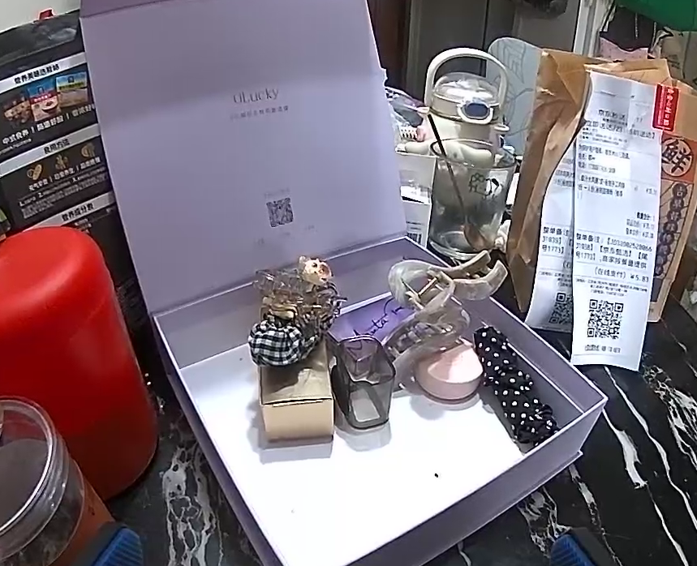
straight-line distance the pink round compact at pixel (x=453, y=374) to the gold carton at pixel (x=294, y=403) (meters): 0.11
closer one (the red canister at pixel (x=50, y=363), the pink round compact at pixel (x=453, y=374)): red canister
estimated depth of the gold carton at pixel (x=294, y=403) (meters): 0.29
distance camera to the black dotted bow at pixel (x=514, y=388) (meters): 0.32
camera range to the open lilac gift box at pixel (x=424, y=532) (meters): 0.22
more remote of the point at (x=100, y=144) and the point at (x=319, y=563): point at (x=100, y=144)
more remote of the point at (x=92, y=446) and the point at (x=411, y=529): point at (x=92, y=446)
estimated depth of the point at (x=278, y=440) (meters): 0.31
